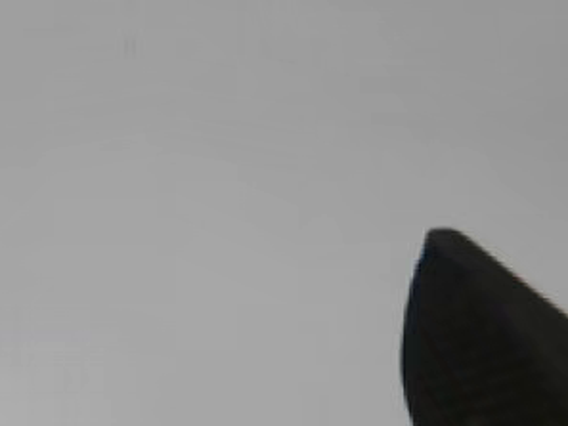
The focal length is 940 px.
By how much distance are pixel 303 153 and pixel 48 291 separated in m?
0.12

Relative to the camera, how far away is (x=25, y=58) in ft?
1.37

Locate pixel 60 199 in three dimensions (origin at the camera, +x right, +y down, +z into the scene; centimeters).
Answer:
(-9.2, -0.5, 38.0)

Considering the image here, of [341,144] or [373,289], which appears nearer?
[373,289]

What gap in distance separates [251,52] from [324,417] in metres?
0.17

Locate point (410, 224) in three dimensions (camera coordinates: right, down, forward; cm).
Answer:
(5.0, 0.4, 38.6)

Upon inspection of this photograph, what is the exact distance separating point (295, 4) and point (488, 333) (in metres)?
0.36

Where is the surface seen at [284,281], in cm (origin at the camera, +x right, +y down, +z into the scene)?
(0.0, 2.6, 36.8)

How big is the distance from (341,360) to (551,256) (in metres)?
0.10

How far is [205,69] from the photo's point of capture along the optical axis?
422mm

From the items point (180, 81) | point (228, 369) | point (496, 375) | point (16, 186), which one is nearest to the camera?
point (496, 375)

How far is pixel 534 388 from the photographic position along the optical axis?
9.2 cm

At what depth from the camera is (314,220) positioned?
1.259 feet

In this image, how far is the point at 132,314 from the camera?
355 millimetres

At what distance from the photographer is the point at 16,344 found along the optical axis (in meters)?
0.35

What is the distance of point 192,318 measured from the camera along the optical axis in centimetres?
35.7

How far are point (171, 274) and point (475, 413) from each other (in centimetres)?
26.8

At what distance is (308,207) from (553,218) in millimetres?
97

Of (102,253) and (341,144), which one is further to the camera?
(341,144)

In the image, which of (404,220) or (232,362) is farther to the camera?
(404,220)

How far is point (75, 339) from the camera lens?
34.8 centimetres

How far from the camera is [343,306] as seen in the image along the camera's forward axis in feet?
1.20

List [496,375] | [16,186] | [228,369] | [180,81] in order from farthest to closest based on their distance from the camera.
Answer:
[180,81] → [16,186] → [228,369] → [496,375]
